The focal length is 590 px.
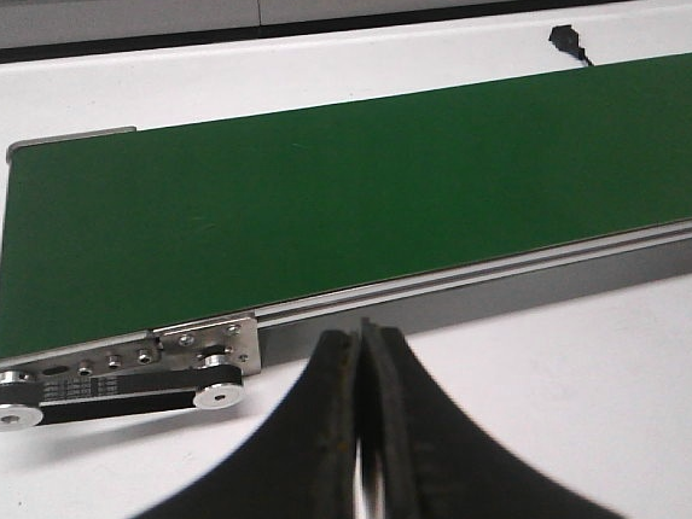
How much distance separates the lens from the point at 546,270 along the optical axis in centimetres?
39.5

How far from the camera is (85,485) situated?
1.101 ft

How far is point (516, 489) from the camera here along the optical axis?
6.3 cm

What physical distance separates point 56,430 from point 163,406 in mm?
74

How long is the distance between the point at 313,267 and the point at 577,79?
0.264 meters

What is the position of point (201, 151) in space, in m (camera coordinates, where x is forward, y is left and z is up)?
(0.386, 0.094, 0.070)

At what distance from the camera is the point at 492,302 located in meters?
0.396

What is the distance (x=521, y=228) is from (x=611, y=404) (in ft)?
0.420

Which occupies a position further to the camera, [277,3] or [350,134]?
[277,3]

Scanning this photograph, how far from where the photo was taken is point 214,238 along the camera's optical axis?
1.140 ft

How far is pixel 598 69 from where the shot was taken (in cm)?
45.4

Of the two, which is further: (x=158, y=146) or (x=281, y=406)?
(x=158, y=146)

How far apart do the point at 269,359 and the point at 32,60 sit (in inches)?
14.51

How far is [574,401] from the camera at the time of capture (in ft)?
1.253

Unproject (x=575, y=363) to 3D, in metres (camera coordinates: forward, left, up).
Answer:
(0.396, -0.152, -0.069)

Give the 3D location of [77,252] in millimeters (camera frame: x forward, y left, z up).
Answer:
(338, 150, 4)

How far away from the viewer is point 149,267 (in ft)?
1.096

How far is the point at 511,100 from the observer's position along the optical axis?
1.408 feet

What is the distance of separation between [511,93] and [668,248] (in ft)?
0.498

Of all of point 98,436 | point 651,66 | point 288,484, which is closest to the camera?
point 288,484

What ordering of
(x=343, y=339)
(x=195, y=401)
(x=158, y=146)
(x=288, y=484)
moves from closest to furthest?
(x=288, y=484), (x=343, y=339), (x=195, y=401), (x=158, y=146)

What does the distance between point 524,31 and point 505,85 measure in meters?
0.196

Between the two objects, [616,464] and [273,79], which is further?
[273,79]
